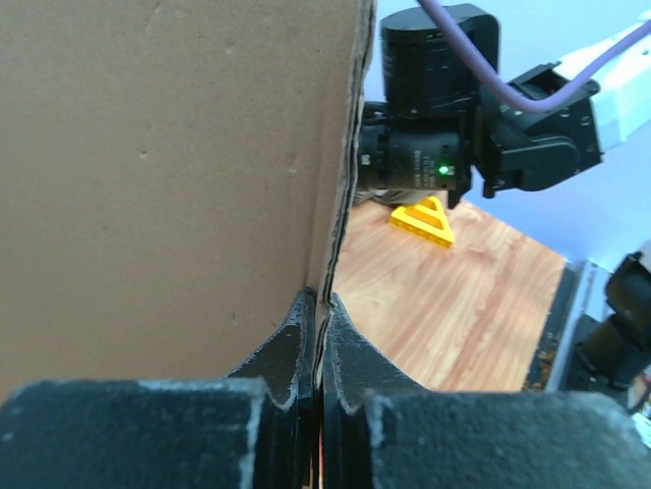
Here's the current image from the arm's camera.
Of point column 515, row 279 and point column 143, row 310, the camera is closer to point column 143, row 310.
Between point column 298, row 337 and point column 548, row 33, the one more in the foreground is point column 298, row 337.
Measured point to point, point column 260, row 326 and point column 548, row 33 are 29.4 inches apart.
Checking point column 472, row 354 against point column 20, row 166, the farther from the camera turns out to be point column 472, row 354.
